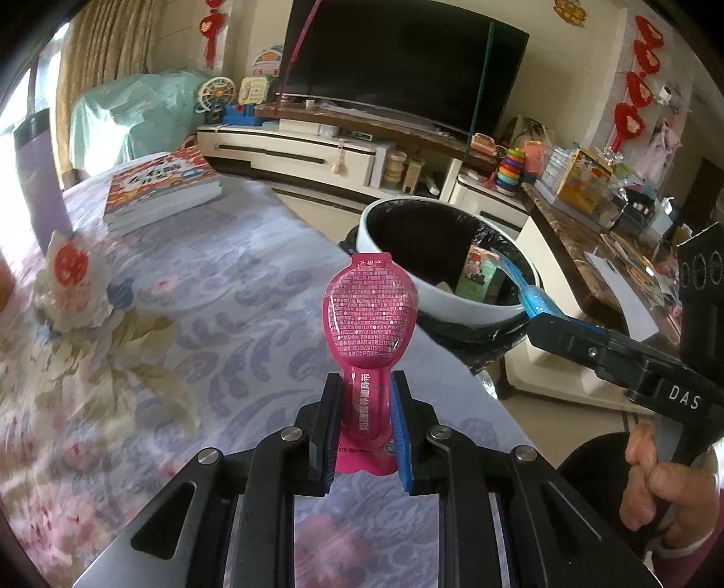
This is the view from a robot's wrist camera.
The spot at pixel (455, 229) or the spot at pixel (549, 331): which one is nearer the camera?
The spot at pixel (549, 331)
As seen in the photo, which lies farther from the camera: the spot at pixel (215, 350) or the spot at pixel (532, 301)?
The spot at pixel (215, 350)
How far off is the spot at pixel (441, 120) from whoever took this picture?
About 1.098 m
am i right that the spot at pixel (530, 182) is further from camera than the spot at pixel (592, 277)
Yes
